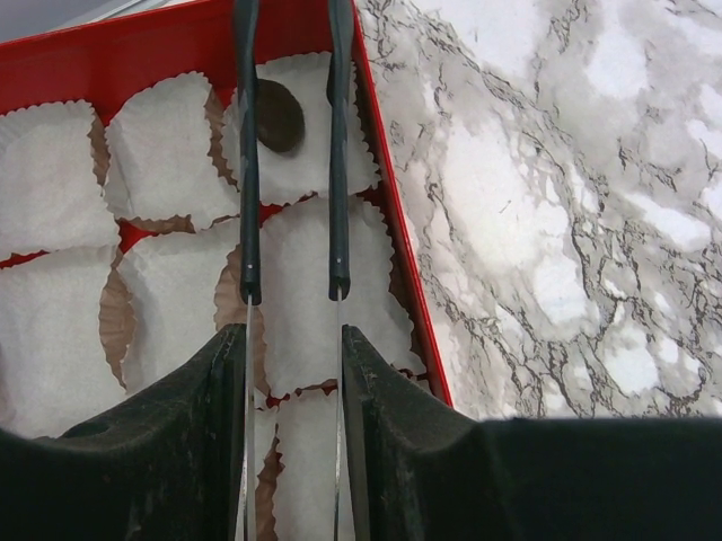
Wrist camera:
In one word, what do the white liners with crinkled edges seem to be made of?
Paper
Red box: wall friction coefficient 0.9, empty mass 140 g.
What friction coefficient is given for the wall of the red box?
The wall's friction coefficient is given as 0.9.
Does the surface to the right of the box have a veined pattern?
Yes, it does.
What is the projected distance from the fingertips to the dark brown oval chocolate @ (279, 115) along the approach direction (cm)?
Around 12.3cm forward.
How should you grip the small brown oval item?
Gently, without squeezing hard.
